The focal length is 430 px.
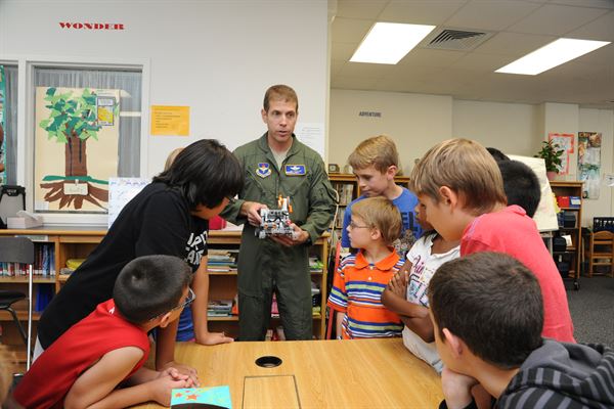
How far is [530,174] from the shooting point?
1.45 m

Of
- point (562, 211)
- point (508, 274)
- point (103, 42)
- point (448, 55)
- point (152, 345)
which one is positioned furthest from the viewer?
point (562, 211)

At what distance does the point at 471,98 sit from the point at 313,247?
18.0 ft

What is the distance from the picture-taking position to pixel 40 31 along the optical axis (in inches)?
130

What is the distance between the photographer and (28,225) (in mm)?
3152

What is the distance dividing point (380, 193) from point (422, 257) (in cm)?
70

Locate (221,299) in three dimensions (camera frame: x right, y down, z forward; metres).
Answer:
(-0.69, 0.76, 3.44)

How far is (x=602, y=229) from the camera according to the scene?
7.71 meters

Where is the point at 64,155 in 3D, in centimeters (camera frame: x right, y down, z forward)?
(-195, -39, 345)

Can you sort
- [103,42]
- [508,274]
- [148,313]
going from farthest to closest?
[103,42] > [148,313] > [508,274]

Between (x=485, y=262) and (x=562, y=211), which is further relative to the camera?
(x=562, y=211)

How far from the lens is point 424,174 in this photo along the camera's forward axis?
48.6 inches

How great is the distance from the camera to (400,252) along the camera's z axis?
202 cm

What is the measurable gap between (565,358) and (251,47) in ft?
10.5

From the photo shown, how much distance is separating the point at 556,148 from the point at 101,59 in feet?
24.4

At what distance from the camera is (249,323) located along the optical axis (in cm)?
222

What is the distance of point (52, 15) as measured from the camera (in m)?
3.29

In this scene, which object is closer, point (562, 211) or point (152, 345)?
point (152, 345)

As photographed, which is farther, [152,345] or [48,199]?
[48,199]

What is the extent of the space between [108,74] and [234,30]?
1086 millimetres

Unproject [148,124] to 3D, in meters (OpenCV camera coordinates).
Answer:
(-1.25, -0.63, 3.37)

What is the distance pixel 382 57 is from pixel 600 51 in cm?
253

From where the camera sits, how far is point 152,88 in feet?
11.1
